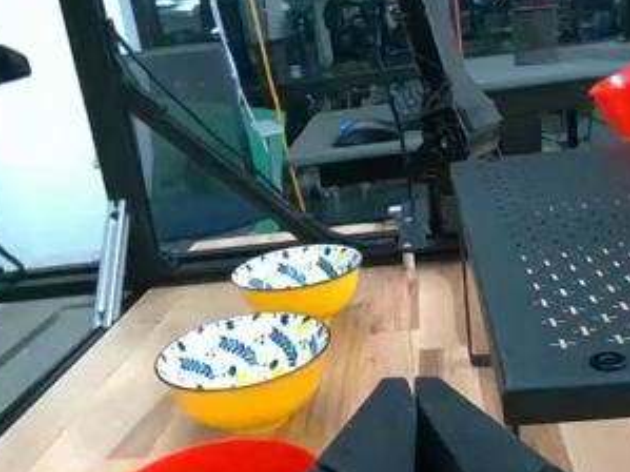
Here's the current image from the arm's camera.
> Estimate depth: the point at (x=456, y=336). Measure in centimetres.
56.6 cm
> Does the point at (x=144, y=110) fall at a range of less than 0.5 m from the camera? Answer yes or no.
no
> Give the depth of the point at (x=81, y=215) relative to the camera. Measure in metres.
3.507 m
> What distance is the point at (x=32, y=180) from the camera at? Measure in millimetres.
3446 mm
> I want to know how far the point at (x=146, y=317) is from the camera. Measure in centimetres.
73.4 cm
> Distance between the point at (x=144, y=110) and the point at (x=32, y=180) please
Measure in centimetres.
293.6 cm
